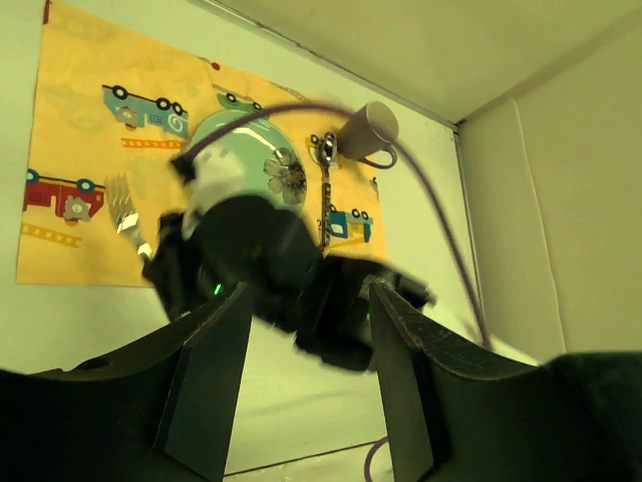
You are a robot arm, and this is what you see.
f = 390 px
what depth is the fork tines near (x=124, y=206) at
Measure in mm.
488 millimetres.
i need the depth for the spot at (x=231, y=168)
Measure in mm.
336 millimetres.
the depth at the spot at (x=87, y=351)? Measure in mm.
428 millimetres.
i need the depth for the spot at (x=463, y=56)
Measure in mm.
835 millimetres.
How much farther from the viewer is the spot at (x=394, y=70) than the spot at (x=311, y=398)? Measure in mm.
275 millimetres.
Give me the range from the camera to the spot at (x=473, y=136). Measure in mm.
1048 millimetres.
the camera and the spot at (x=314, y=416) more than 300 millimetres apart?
Yes.
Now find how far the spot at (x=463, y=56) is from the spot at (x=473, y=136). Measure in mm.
261 millimetres.
